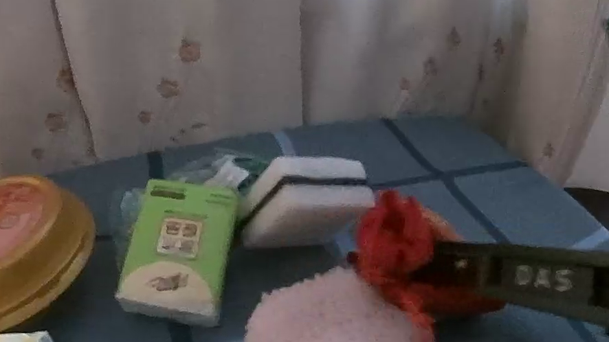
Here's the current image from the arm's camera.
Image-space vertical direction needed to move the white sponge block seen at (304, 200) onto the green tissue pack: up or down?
Down.
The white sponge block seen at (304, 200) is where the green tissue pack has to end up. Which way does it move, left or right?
Right.
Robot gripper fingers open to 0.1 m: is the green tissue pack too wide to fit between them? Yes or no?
No.
